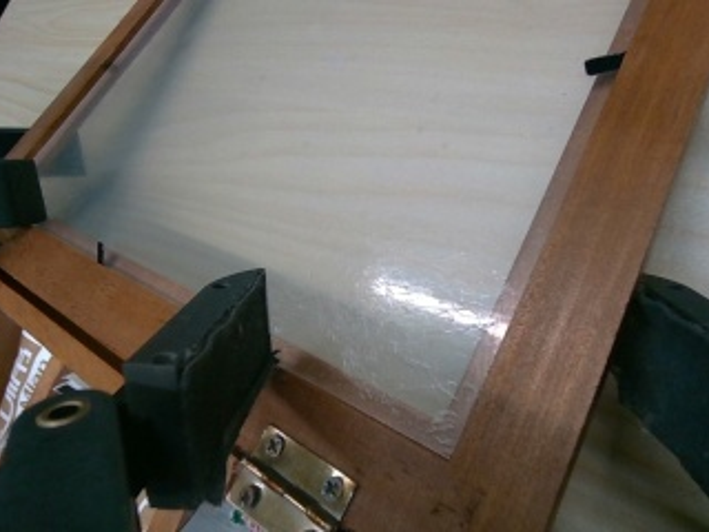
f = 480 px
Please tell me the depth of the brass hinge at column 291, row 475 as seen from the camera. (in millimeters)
90 millimetres from the camera.
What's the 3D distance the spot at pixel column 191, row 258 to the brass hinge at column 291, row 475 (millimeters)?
They're about 132 millimetres apart.
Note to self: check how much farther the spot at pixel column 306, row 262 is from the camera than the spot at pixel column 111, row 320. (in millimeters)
The spot at pixel column 306, row 262 is 33 millimetres farther back.
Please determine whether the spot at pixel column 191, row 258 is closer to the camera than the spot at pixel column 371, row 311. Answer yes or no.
No.
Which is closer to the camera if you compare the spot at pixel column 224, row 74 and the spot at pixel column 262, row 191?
That's the spot at pixel column 262, row 191.
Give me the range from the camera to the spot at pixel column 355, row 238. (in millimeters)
Approximately 162 millimetres.
